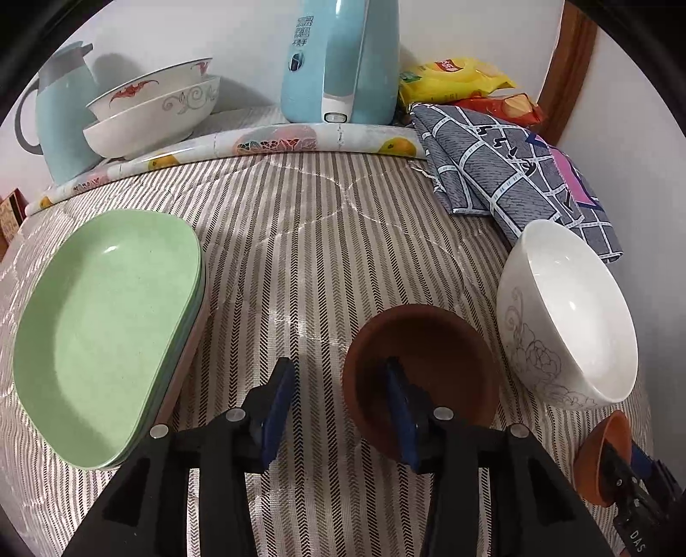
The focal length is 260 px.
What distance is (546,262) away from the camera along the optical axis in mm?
135

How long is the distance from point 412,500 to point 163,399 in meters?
0.121

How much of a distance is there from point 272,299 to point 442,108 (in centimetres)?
23.9

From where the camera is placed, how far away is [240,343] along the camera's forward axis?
0.432ft

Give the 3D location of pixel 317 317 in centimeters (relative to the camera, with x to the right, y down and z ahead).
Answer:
(-1.2, 1.1, 14.4)

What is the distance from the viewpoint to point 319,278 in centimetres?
15.8

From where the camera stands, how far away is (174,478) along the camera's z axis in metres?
0.047

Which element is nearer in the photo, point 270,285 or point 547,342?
point 547,342

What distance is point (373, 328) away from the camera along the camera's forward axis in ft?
0.365

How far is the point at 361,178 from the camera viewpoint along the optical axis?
0.220 metres

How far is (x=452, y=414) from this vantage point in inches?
2.93

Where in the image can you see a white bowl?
(566, 313)

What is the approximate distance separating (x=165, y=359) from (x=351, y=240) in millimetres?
135

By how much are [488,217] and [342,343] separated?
186mm

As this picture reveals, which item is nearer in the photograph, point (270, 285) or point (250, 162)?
point (270, 285)

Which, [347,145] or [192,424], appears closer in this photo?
[192,424]

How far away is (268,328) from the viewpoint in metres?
0.138

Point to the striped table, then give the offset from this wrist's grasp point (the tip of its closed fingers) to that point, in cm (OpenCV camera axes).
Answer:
(309,240), offset (-2.0, -7.3, 4.3)

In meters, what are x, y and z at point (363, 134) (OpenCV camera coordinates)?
(0.024, -0.160, 0.221)
